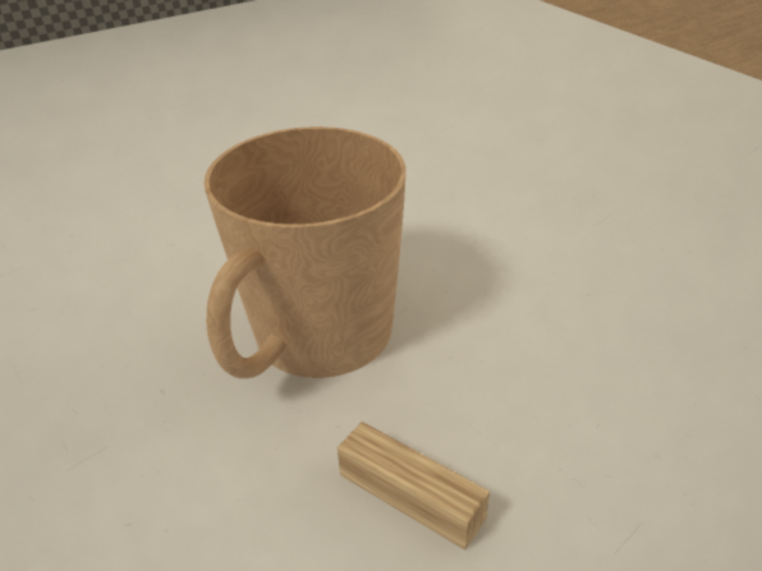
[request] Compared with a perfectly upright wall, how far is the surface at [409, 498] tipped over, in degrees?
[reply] 0
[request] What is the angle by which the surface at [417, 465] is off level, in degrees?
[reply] 0
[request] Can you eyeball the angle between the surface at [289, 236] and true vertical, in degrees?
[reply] 4
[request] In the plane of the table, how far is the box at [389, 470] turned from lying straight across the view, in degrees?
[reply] 36
